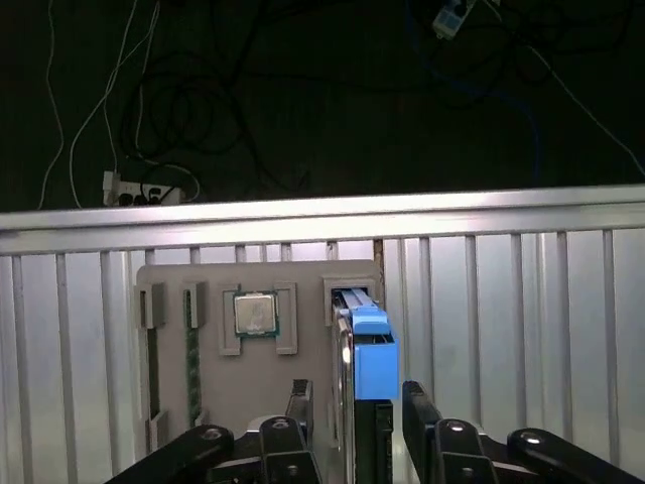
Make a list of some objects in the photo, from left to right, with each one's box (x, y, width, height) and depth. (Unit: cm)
1. white power strip: [103, 171, 81, 36]; 114.5 cm
2. black cable: [120, 52, 121, 107]; 117.6 cm
3. gray plastic tray: [137, 260, 246, 215]; 33.0 cm
4. black cable: [225, 0, 44, 88]; 117.0 cm
5. CPU chip: [234, 292, 43, 45]; 32.6 cm
6. black cable: [242, 71, 190, 23]; 117.3 cm
7. blue cable: [405, 0, 136, 186]; 117.6 cm

